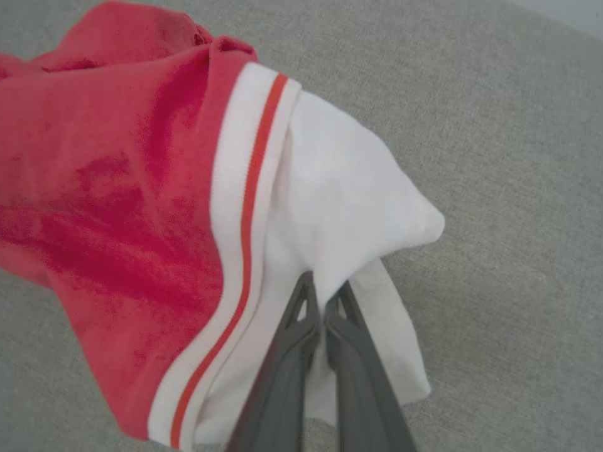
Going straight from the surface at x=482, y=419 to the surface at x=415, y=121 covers 16.6 centimeters.
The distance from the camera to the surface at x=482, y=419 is 14.9 centimeters.
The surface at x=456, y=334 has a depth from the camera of 15.7 centimeters.
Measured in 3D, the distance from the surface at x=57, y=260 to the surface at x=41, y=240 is 1.2 centimeters.
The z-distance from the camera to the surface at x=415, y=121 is 19.1 centimeters.
